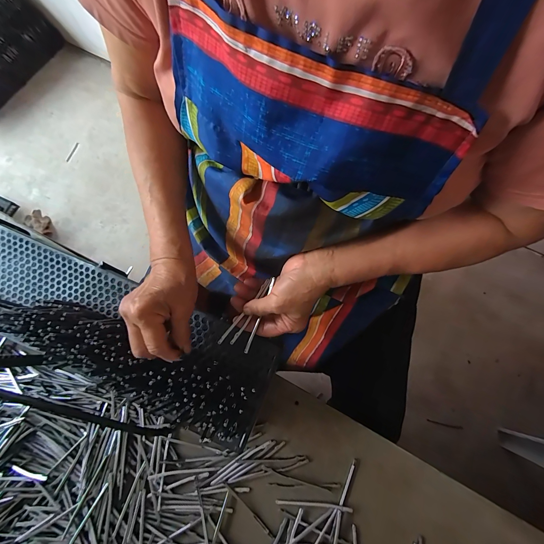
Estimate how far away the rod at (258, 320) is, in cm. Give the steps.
Edge pixels: (272, 277), (244, 353)
Actual size ~ 10.7 cm
Apparent size = sqrt((272 - 244)**2 + (353 - 277)**2) = 81 px
Focal length ~ 270 px
Depth = focal length * actual size / apparent size = 270 * 10.7 / 81 = 35.7 cm
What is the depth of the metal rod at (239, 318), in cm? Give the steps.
Edge pixels: (273, 278), (243, 352)
Actual size ~ 10.6 cm
Apparent size = sqrt((273 - 243)**2 + (352 - 278)**2) = 80 px
Depth = focal length * actual size / apparent size = 270 * 10.6 / 80 = 35.8 cm
